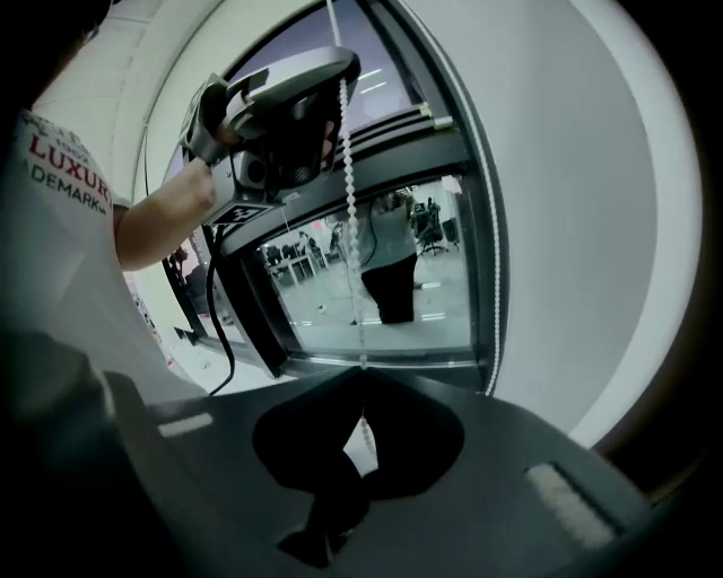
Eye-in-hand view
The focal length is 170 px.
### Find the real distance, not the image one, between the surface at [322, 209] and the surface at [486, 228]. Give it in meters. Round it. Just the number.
0.37

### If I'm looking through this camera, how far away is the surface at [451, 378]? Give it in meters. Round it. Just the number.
0.52

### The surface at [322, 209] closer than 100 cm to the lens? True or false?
True

